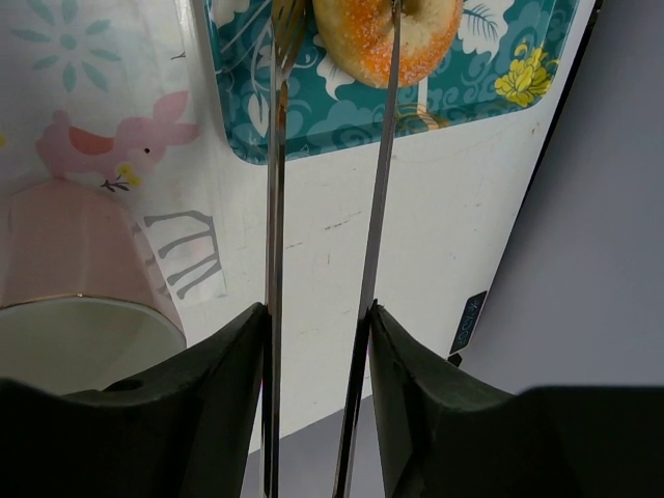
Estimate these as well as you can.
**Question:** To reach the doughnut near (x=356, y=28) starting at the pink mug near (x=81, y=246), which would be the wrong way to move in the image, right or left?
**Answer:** Left.

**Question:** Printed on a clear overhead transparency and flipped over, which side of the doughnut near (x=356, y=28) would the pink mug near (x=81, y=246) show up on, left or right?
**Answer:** Right.

